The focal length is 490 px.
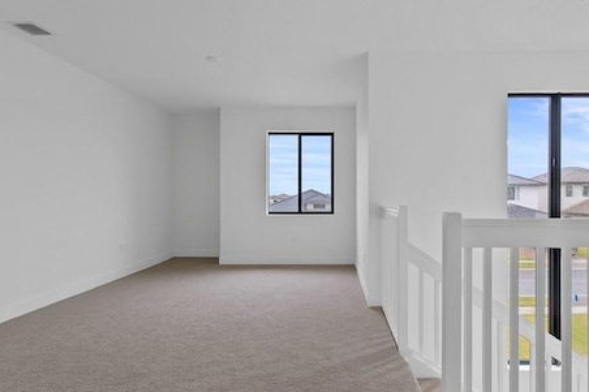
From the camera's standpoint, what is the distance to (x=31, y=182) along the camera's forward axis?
481cm

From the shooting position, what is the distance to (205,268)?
24.0 feet

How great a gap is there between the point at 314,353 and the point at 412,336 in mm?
1552

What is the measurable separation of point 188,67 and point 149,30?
1.22 metres

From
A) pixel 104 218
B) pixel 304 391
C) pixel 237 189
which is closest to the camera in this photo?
pixel 304 391

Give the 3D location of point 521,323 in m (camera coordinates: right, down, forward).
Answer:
(1.95, 1.09, 4.00)

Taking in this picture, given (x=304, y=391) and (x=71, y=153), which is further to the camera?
(x=71, y=153)

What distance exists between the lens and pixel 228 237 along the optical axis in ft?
26.2

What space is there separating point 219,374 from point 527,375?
3108mm

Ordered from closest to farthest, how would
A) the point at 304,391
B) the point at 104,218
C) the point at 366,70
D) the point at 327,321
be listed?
the point at 304,391, the point at 327,321, the point at 366,70, the point at 104,218

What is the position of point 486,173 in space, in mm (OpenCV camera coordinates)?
(1903, -220, 4703)

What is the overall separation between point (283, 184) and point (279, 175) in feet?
0.54

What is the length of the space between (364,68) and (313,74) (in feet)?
2.28

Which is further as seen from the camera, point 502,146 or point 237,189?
point 237,189

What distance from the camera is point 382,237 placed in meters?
4.55

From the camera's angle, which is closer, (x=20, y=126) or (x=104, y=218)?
(x=20, y=126)

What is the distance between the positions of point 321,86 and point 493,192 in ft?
8.86

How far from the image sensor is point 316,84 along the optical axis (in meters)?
6.23

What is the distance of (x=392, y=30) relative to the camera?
13.5 feet

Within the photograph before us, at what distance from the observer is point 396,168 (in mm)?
4768

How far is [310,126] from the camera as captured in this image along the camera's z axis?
797cm

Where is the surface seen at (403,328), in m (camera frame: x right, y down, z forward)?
(0.75, 0.92, 3.29)

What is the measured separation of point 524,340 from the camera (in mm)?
4394
